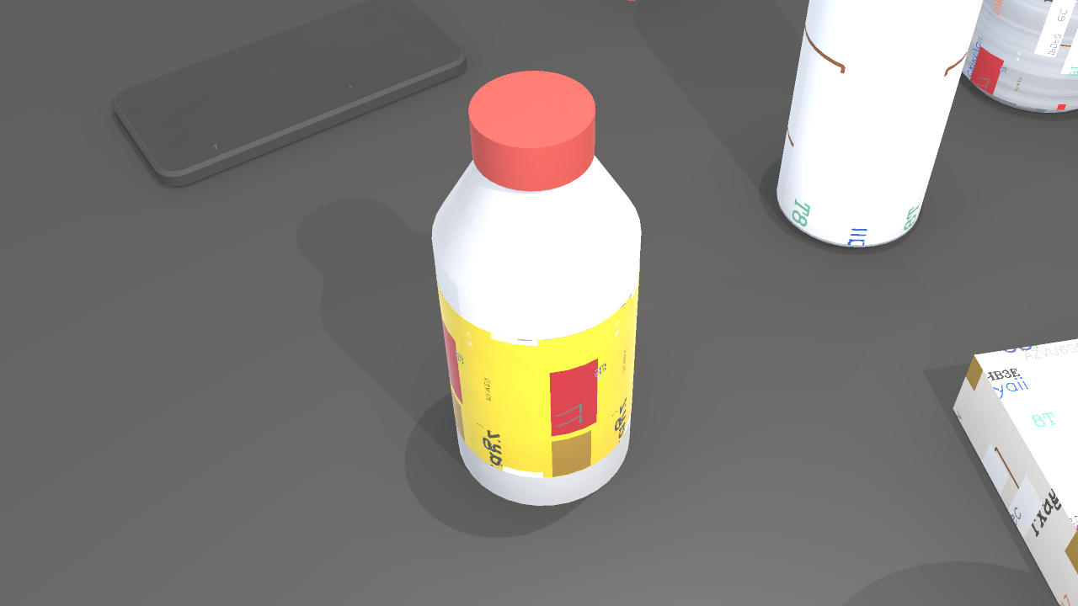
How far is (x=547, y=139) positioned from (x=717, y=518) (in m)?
0.14

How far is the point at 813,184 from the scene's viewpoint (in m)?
0.40

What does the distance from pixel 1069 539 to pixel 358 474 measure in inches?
8.09

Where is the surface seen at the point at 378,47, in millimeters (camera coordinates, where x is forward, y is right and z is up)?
(494, -71, 113)

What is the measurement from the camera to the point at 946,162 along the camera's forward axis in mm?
444

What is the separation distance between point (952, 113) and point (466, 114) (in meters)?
0.20

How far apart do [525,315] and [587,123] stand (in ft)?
0.17

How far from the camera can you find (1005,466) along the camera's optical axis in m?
0.33

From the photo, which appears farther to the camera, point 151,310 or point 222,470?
point 151,310

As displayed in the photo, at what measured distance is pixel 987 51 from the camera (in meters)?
0.46

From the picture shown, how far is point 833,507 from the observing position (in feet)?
1.10

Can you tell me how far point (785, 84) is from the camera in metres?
0.48

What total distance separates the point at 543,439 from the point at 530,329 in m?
0.05

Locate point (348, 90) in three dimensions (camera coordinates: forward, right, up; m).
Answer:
(0.473, -0.081, 0.090)

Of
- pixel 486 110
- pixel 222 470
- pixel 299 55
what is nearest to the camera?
pixel 486 110

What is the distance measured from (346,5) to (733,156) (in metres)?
0.21

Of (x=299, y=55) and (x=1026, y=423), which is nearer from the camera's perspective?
(x=1026, y=423)

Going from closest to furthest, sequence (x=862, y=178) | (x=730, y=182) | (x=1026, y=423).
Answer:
(x=1026, y=423), (x=862, y=178), (x=730, y=182)

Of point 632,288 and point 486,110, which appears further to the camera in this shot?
point 632,288

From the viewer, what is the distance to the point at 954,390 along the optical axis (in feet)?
1.20

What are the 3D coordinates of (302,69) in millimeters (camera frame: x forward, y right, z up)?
(484, -102, 101)

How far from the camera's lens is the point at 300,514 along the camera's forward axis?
339mm

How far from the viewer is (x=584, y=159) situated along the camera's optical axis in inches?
10.41
